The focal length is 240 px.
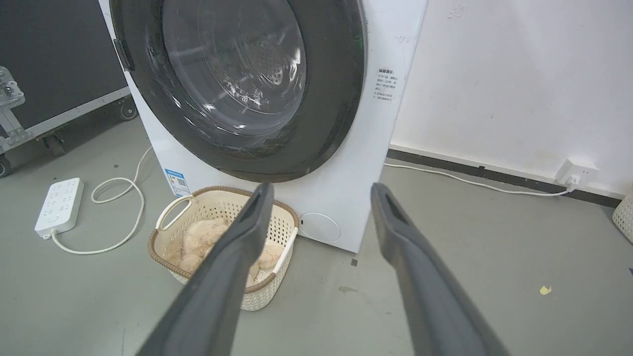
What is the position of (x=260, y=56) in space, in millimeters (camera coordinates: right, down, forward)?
(-106, -226, 460)

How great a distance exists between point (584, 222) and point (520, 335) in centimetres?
57.6

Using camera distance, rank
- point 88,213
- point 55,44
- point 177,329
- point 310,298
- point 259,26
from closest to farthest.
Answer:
point 177,329 → point 259,26 → point 310,298 → point 88,213 → point 55,44

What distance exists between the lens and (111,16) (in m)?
0.417

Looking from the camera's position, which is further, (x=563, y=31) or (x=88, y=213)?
(x=88, y=213)

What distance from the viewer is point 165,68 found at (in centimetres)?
48.9

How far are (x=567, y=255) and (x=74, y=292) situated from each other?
1353mm

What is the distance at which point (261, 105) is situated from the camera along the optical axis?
522 mm

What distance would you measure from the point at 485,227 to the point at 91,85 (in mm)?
1623

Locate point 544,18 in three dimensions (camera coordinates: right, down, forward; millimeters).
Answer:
(640, -438, 640)

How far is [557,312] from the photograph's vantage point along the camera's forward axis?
56.4 centimetres

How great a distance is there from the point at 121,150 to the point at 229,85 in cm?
83.1

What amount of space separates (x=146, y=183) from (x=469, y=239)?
1111 mm

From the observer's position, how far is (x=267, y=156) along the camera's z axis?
19.45 inches

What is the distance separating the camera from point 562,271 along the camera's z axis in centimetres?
65.1

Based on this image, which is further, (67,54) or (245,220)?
(67,54)

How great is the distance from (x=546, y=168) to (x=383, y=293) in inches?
31.63

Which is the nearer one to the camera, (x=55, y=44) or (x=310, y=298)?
(x=310, y=298)

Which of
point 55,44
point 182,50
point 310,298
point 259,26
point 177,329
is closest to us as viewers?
point 177,329

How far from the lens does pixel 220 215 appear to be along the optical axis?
2.241 feet

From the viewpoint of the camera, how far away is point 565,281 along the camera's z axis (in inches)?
24.76

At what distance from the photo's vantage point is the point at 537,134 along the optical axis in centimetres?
81.6

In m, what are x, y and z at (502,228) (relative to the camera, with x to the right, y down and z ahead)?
(0.607, 0.177, 0.773)
